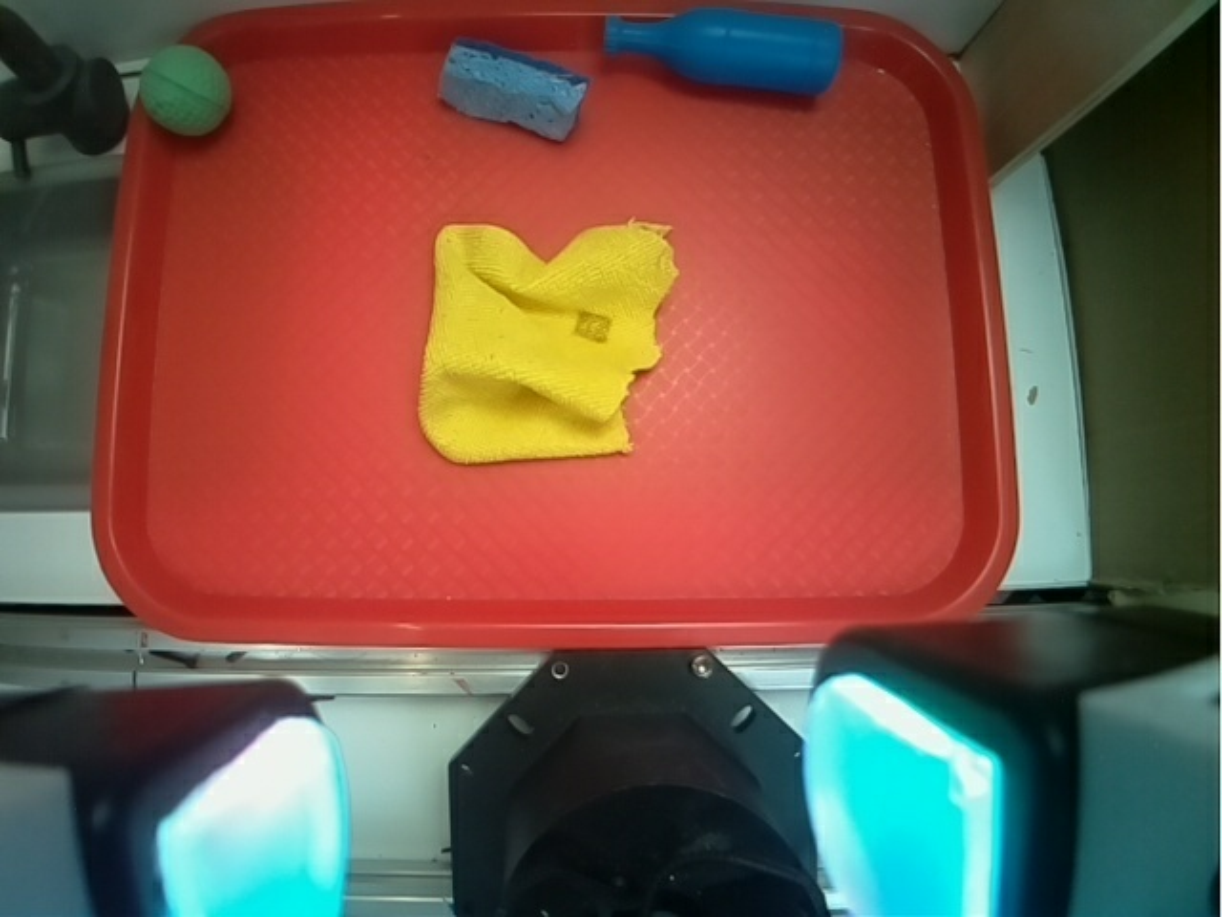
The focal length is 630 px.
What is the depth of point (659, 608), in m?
0.282
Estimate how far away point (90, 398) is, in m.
0.295
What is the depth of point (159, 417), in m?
0.288
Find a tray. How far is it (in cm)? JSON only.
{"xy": [839, 480], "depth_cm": 29.3}
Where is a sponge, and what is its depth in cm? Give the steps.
Pixel: (514, 86)
Edge pixels: (441, 69), (579, 108)
Span in pixels = √((579 − 441)² + (108 − 69)²) = 143 px
Physical span ≈ 6.8 cm
Depth = focal length × physical span ÷ span in pixels = 630 × 6.8 ÷ 143 = 30.0 cm
